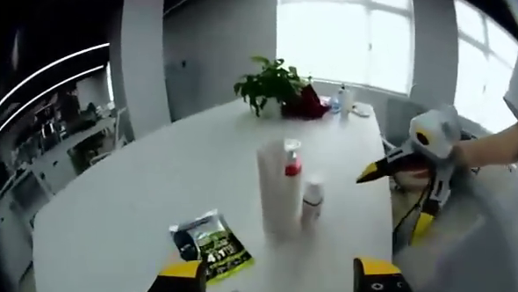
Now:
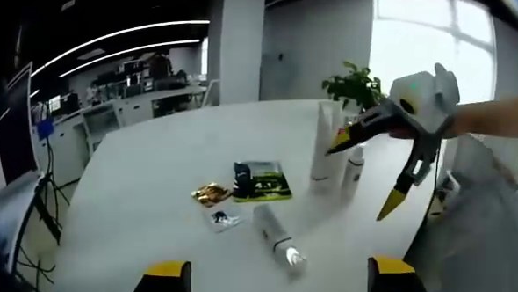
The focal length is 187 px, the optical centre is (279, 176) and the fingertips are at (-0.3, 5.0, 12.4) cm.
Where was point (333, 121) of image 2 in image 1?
[276, 164]
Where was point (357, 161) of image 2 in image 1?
[315, 200]
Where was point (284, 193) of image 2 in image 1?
[243, 258]
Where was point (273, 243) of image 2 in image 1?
out of view
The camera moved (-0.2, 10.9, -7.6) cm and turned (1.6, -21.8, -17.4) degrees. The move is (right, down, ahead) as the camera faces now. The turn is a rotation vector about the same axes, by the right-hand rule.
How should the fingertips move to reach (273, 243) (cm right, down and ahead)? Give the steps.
Same point in image 1: out of view, so can't triangulate
Depth ≈ 24.7 cm
Right of the camera ≈ -0.8 cm
Down from the camera ≈ 9.3 cm
From the fingertips = (right, down, depth) − fingertips = (-0.8, 9.3, 24.7) − (-0.3, 5.0, 12.4) = (-0.5, 4.3, 12.3) cm
Would the fingertips close on that exact spot? no
